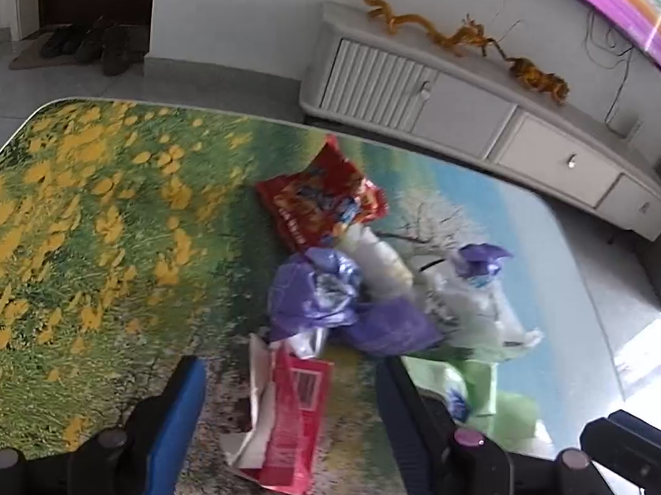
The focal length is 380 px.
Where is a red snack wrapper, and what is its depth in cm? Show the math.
Location: (314, 204)
Opposite edges: (276, 228), (361, 172)
Size in the image = sqrt((361 - 276)^2 + (228 - 172)^2) = 102 px
Physical size: about 6.9 cm
Depth = focal length * physical size / size in the image = 380 * 6.9 / 102 = 25.7 cm
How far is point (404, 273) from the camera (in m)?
0.224
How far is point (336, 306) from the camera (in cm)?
19.3
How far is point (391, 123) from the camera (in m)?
1.081
